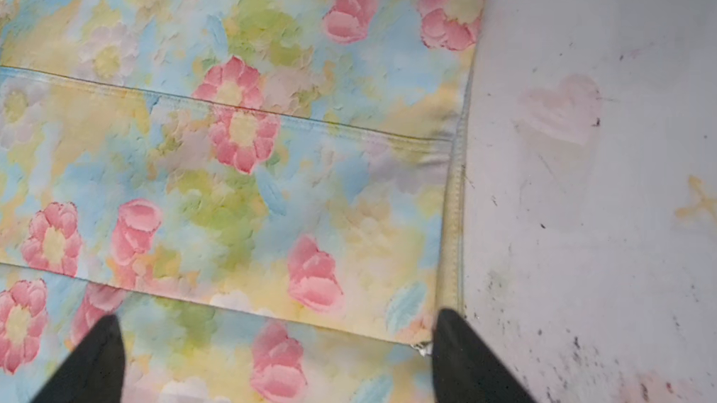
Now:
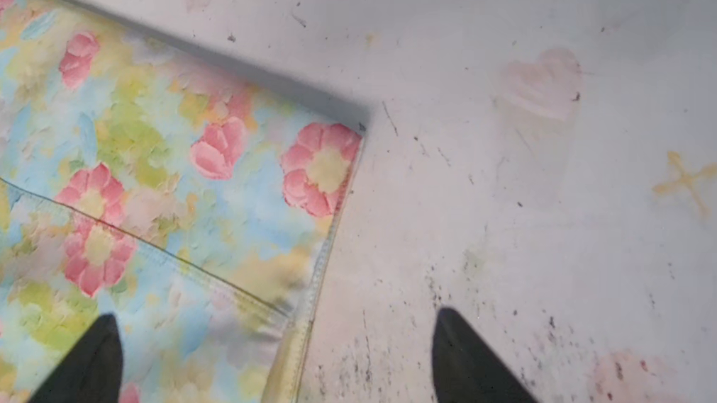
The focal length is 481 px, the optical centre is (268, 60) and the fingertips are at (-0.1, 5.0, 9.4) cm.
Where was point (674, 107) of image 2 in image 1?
[693, 133]
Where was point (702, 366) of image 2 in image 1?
out of view
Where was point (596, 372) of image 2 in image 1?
[622, 392]
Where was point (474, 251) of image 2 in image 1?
[498, 271]
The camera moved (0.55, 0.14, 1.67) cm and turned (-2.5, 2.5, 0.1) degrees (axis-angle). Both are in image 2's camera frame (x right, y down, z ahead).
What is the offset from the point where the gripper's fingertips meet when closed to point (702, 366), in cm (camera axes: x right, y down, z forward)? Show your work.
Match in image 1: out of view, so can't triangulate
Estimated depth ≈ 19.3 cm
Right of the camera ≈ 17.5 cm
Down from the camera ≈ 11.5 cm
Offset = (right, down, depth) - fingertips = (17.5, 11.5, 19.3) - (-0.1, 5.0, 9.4) = (17.6, 6.5, 9.9) cm
If I closed now, would that point be between the fingertips? no
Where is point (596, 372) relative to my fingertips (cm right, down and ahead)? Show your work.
Match in image 1: (622, 392)
Lens distortion: small
Without the rotation = (622, 392) rotated by (2.5, -2.5, -0.1) degrees = (582, 352)
Disparity in y = 352 - 372 = -20 px
Pixels from centre = 352 - 60 = 292 px
Depth = (focal length * move down - pixels from centre * move ahead) / disparity = (481 * 0.14 - 292 * 1.67) / (-20) = (67.34 - 487.64) / (-20) = -420.3 / (-20) = 21.0 cm
Right of the camera ≈ 14.3 cm
Down from the camera ≈ 12.7 cm
Offset = (right, down, depth) - fingertips = (14.3, 12.7, 21.0) - (-0.1, 5.0, 9.4) = (14.4, 7.7, 11.6) cm
If I closed now, would that point be between the fingertips? no
